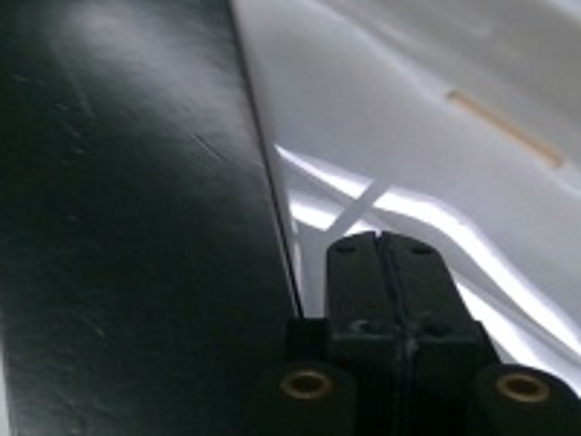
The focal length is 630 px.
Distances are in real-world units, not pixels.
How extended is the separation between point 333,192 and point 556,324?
64 mm

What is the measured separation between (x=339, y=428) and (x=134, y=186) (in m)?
0.049

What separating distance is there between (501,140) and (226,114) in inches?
3.68

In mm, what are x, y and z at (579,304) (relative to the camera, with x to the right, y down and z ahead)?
(71, 21, 151)

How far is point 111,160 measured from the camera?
0.378ft

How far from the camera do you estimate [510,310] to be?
0.496 ft

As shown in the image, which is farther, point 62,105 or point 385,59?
point 385,59

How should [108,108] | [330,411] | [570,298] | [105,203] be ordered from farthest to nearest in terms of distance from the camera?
[570,298] > [108,108] > [105,203] > [330,411]

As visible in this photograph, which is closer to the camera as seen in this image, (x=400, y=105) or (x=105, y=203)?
(x=105, y=203)

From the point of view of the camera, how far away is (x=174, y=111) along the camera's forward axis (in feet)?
0.351

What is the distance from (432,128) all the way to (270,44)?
4.9 cm

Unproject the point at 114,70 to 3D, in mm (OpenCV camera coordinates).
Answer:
(-33, -28, 120)

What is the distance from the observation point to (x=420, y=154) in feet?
0.534

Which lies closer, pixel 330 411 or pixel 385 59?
pixel 330 411

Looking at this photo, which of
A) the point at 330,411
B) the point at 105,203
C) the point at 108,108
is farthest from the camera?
the point at 108,108

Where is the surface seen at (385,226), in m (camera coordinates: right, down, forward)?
(0.024, 0.002, 0.158)

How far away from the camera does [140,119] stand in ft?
0.373

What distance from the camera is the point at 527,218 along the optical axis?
0.515 ft

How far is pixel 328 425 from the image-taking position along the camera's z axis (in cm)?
6.2

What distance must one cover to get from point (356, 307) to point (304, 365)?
1.3 centimetres

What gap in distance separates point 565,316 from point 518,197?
3.2 centimetres

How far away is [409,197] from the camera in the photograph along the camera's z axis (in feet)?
0.525

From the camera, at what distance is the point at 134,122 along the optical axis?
0.115 meters
